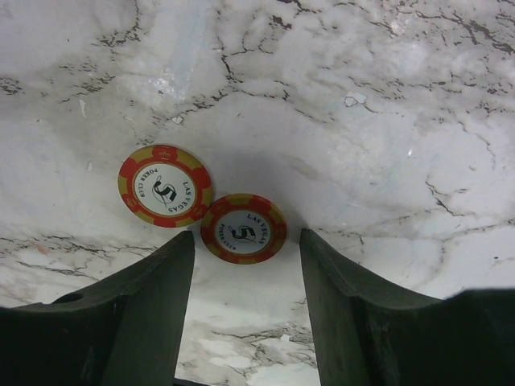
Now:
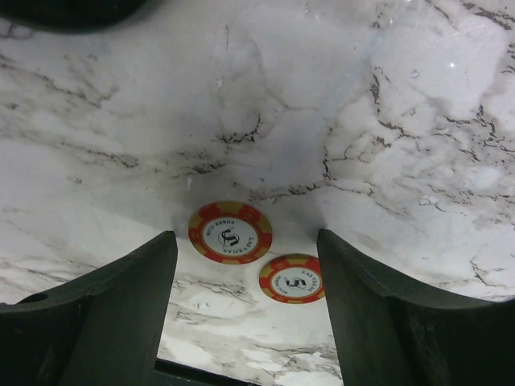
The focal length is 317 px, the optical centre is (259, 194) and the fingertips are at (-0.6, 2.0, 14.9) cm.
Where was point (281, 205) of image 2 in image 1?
[191, 125]
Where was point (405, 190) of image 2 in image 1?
[324, 88]
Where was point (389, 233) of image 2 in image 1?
[322, 152]
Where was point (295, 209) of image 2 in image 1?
[208, 129]
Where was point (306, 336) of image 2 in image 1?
[267, 313]
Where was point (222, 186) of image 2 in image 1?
[119, 108]
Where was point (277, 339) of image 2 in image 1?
[234, 321]
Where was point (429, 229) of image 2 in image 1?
[366, 141]
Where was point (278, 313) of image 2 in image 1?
[228, 281]
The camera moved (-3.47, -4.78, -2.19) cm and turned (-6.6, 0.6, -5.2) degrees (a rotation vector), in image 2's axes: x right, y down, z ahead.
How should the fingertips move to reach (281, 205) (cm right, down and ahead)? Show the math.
In image 1: (191, 125)
Lens distortion: small
With the camera's turn undone = (191, 125) rotated by (6.6, -0.6, 5.2) degrees = (194, 79)
Disparity in y = 79 - 205 = -126 px
Pixels from centre = 79 - 194 = -115 px
Depth = (focal length × move down - pixels from centre × move ahead) / disparity = (317 × (-4.78) - (-115) × (-2.19)) / (-126) = (-1515.26 - 251.85) / (-126) = -1767.11 / (-126) = 14.0 cm
Right of the camera = (x - centre x) × depth / focal length = (281 - 259) × 14.0 / 317 = 1.0 cm
Down from the camera = (y - centre y) × depth / focal length = (205 - 194) × 14.0 / 317 = 0.5 cm
Offset = (right, down, depth) - fingertips = (1.0, 0.5, 14.0) - (-0.6, 2.0, 14.9) = (1.6, -1.5, -0.9) cm
Between the fingers? maybe
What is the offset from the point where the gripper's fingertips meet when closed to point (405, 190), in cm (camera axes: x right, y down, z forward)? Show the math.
In image 1: (324, 88)
Lens distortion: small
With the camera's turn undone = (324, 88) rotated by (6.6, -0.6, 5.2) degrees = (335, 53)
Disparity in y = 53 - 190 = -137 px
Pixels from centre = 53 - 194 = -141 px
Depth = (focal length × move down - pixels from centre × move ahead) / disparity = (317 × (-4.78) - (-141) × (-2.19)) / (-137) = (-1515.26 - 308.79) / (-137) = -1824.05 / (-137) = 13.3 cm
Right of the camera = (x - centre x) × depth / focal length = (405 - 259) × 13.3 / 317 = 6.1 cm
Down from the camera = (y - centre y) × depth / focal length = (190 - 194) × 13.3 / 317 = -0.2 cm
Offset = (right, down, depth) - fingertips = (6.1, -0.2, 13.3) - (-0.6, 2.0, 14.9) = (6.7, -2.2, -1.6) cm
Between the fingers? no
